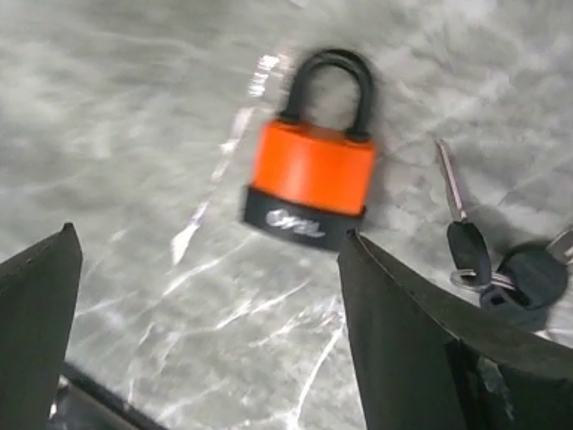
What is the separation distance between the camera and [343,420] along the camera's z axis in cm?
28.5

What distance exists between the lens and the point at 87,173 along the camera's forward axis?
0.879ft

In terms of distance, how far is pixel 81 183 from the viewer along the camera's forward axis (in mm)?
272

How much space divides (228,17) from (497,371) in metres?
0.181

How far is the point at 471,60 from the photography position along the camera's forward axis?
201 millimetres

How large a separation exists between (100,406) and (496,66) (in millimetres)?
281

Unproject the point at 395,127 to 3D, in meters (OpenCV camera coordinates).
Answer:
(0.039, -0.033, 0.218)

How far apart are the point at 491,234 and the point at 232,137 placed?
10.6cm

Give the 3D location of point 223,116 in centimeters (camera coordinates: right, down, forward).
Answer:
(-2.6, -4.0, 23.6)

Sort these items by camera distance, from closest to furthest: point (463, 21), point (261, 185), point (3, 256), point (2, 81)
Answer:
point (463, 21) < point (261, 185) < point (2, 81) < point (3, 256)

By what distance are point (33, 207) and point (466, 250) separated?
0.205 metres

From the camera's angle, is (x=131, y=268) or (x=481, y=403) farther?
(x=131, y=268)

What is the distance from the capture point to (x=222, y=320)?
28.1 cm

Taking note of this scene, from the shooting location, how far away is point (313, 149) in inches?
8.21

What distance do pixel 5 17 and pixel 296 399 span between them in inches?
8.78

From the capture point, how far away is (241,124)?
235 mm

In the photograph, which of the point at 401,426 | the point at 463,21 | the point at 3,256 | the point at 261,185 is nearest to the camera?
the point at 401,426

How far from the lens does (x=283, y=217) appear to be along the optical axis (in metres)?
0.219

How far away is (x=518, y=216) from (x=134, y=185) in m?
0.159

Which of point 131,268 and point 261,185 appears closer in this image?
point 261,185

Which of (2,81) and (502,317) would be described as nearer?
(502,317)

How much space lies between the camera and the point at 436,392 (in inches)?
3.34

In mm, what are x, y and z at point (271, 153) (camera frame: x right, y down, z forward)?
(-6, -23, 214)
